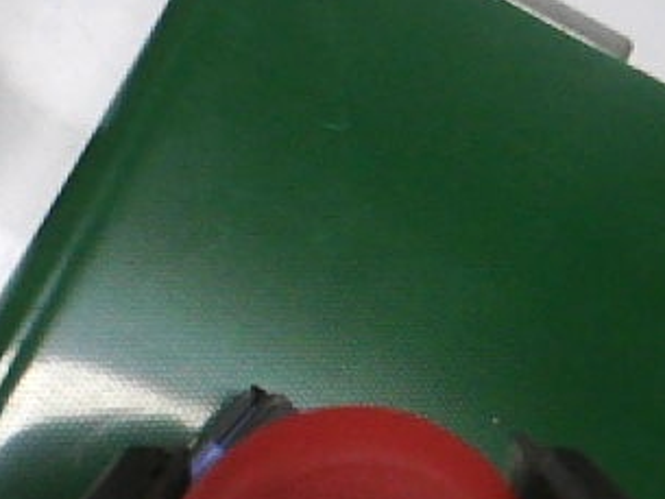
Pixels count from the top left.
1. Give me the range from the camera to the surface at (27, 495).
6.5 inches
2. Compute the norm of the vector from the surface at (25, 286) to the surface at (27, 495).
1.3 inches
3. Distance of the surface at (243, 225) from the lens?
7.1 inches
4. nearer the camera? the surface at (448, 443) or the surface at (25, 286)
The surface at (448, 443)
